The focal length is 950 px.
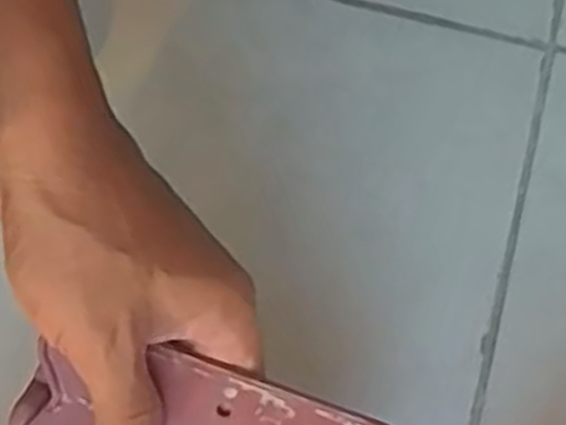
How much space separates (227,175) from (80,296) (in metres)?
0.183

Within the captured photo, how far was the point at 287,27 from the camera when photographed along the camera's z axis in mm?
485

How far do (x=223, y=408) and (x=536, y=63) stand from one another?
0.250 meters

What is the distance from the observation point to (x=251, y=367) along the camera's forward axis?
0.341 meters

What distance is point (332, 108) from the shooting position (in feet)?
1.564

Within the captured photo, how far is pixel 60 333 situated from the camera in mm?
304

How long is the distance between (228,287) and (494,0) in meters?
0.243

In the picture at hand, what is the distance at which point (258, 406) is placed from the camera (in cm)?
34.3

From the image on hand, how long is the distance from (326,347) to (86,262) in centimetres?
17.8

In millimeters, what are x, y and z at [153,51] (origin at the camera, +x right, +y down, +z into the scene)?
(-65, -81, 478)

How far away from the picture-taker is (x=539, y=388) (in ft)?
1.438

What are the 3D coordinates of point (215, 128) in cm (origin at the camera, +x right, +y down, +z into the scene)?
(-3.3, -4.2, 47.6)

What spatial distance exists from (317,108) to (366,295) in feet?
0.319

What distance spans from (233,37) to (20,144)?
8.14 inches

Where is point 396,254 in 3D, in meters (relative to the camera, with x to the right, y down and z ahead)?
(0.055, 0.020, 0.458)

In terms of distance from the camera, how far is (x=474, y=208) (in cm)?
46.0

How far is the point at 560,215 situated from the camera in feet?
1.495

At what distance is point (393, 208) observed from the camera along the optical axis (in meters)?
0.464
